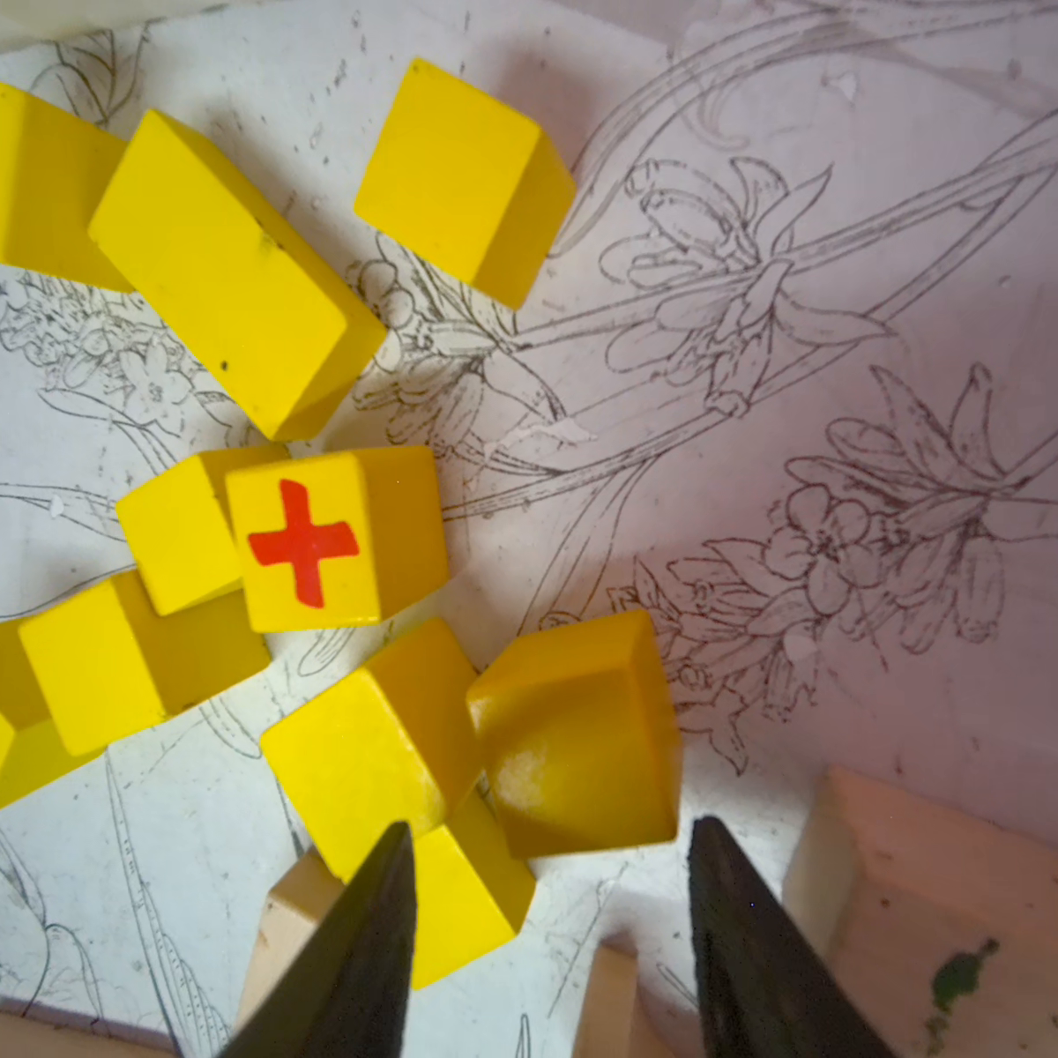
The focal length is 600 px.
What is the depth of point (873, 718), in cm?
11.3
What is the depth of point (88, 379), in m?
0.151
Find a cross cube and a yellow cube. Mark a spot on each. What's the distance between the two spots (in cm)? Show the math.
Cross cube: at (333, 519), depth ≈ 10.4 cm
Yellow cube: at (469, 182), depth ≈ 9.5 cm
Gap across the image ≈ 5.6 cm
Depth gap = 10.4 - 9.5 = 0.9 cm
Distance = √(gap across the image² + depth gap²) = √(5.6² + 0.9²) = 5.7 cm
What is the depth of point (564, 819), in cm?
9.9
